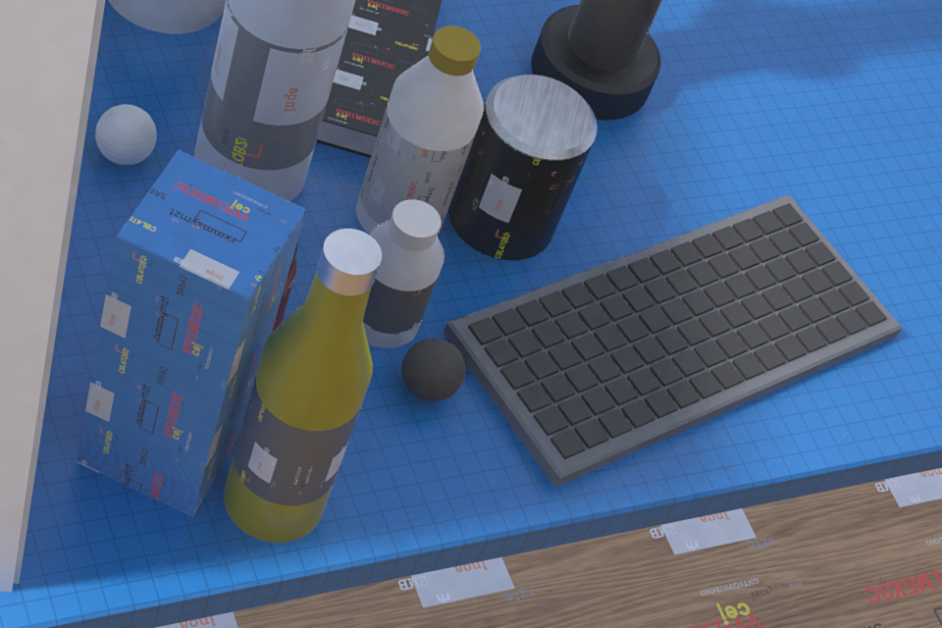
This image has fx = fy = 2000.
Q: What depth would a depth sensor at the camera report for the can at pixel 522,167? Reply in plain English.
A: Roughly 1.27 m.
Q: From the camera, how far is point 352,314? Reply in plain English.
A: Roughly 1.03 m from the viewpoint.
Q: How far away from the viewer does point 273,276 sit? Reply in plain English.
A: About 1.04 m from the camera.
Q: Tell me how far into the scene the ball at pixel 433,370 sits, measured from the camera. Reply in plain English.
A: Close to 1.23 m.
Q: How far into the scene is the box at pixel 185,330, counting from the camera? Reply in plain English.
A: Looks like 1.04 m.
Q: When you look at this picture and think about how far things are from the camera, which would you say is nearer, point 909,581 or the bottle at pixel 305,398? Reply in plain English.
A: The bottle at pixel 305,398.
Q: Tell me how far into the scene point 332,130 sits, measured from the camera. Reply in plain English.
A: That's 1.36 m.
